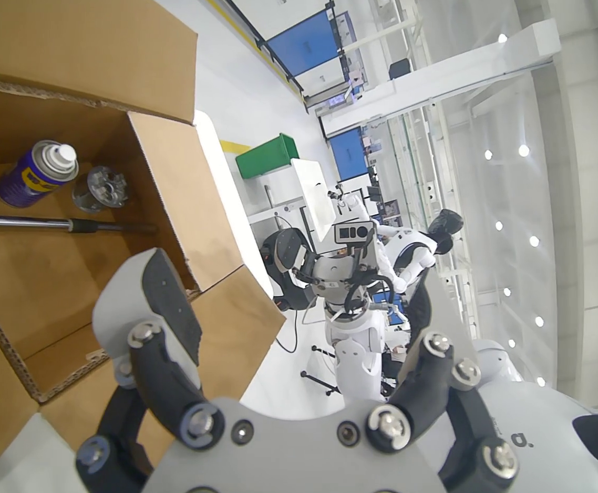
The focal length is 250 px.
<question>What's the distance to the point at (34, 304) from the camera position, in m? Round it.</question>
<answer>0.27</answer>
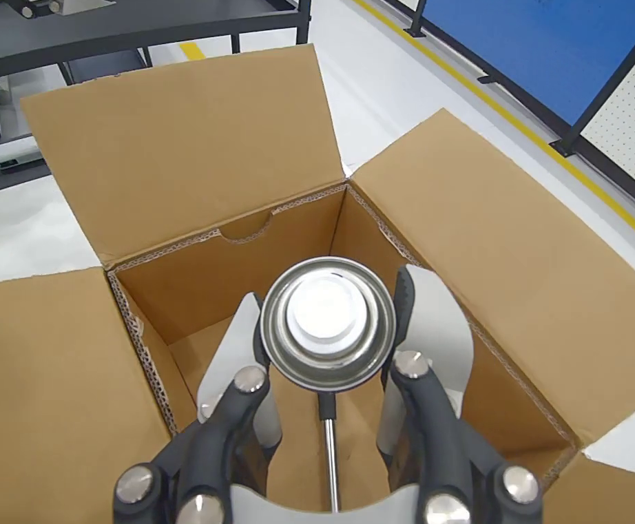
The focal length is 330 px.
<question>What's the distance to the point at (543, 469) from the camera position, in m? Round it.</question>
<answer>0.22</answer>
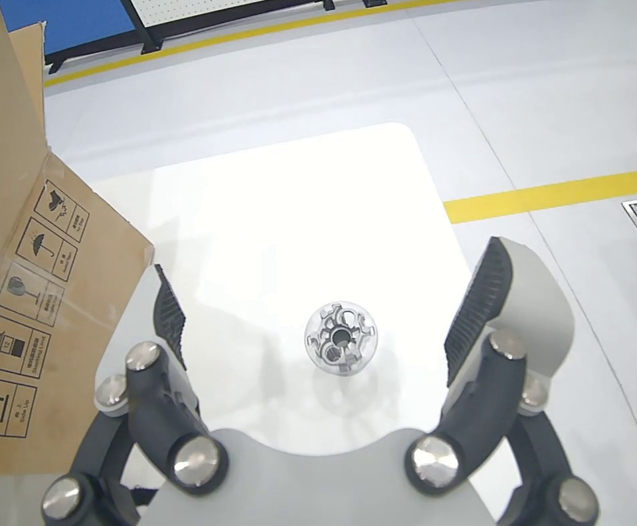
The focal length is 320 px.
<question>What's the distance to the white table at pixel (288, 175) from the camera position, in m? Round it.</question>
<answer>0.40</answer>
